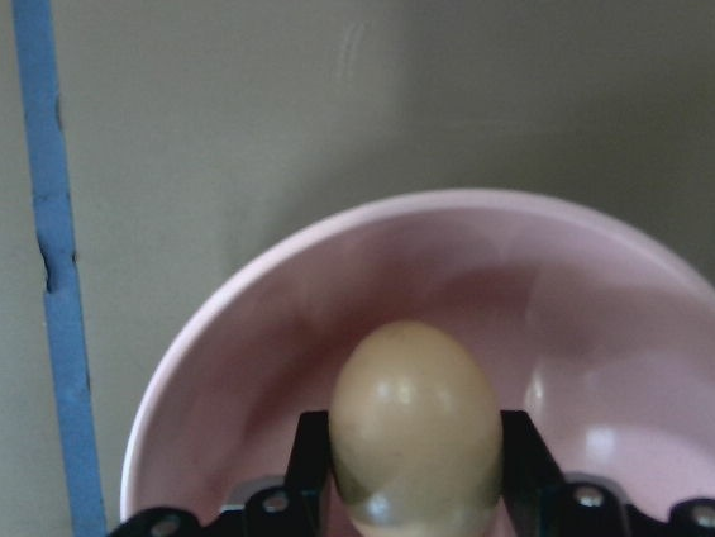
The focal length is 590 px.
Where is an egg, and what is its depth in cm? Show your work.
Location: (415, 426)
Edges: (329, 429), (500, 429)
Apparent size = 500 - 329 = 171 px
Actual size ≈ 4.1 cm
Depth = focal length · actual size / apparent size = 590 · 4.1 / 171 = 14.1 cm
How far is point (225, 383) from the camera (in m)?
0.14
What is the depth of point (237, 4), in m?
0.15
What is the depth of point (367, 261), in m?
0.14
